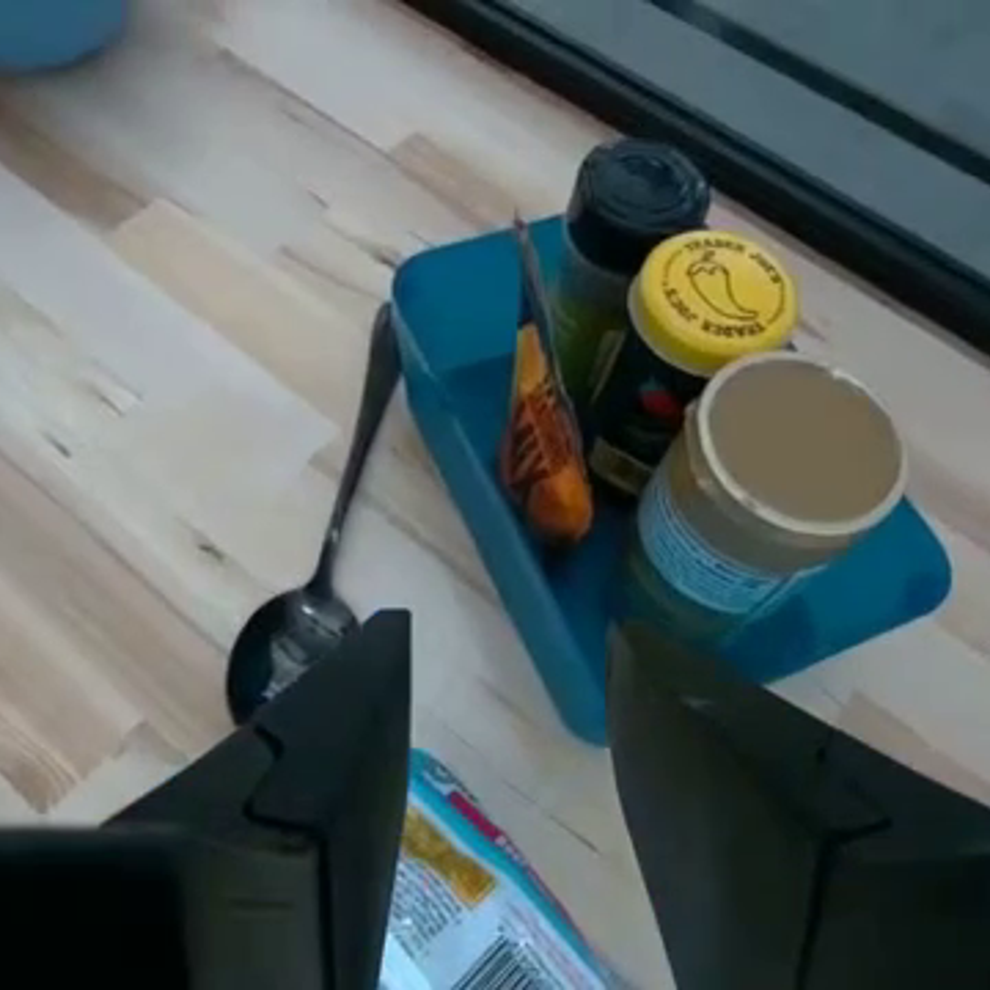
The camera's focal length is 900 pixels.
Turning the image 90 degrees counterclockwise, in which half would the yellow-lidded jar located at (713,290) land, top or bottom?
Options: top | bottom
top
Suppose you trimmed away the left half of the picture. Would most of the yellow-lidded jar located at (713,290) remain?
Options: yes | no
yes
